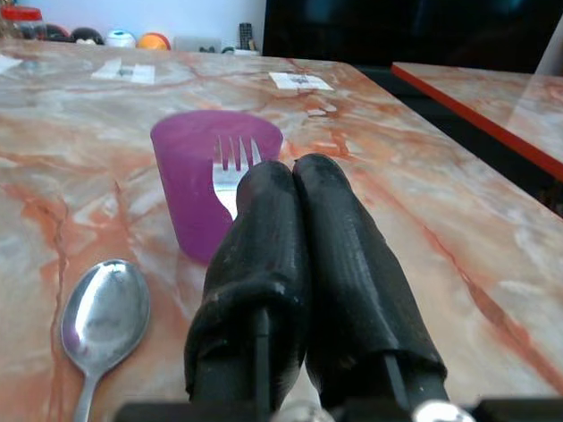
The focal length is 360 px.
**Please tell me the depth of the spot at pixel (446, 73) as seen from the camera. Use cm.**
about 80.3 cm

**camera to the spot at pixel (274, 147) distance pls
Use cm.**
about 20.1 cm

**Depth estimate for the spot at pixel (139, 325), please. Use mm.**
about 182 mm

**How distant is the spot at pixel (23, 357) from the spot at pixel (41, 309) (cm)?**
about 2.9 cm

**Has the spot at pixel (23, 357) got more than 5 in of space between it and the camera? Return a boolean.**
true

